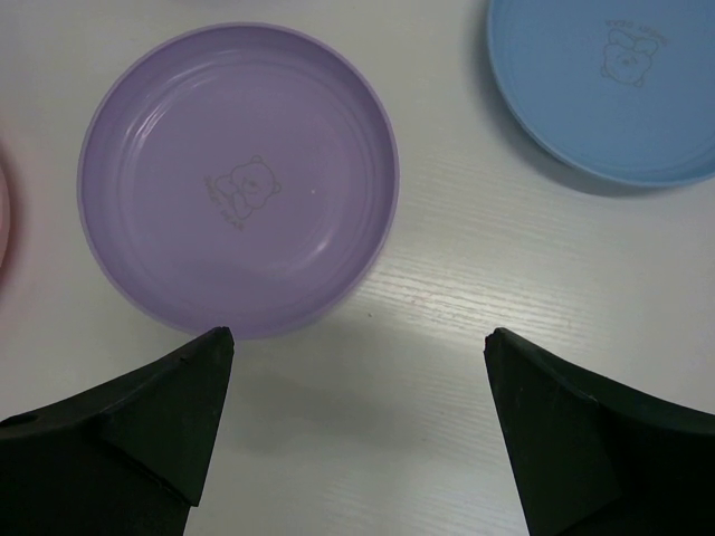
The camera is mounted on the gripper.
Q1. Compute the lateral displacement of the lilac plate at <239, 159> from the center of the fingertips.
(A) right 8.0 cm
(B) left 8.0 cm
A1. B

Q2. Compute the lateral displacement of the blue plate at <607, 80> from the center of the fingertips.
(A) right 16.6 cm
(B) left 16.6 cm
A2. A

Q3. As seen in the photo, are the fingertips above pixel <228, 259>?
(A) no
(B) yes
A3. A

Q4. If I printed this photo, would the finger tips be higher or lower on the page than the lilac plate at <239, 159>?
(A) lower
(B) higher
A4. A

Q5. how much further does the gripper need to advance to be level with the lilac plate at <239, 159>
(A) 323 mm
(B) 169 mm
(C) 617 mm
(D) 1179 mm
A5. B

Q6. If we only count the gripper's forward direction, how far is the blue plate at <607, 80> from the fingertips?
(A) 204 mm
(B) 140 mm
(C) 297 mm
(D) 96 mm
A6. A

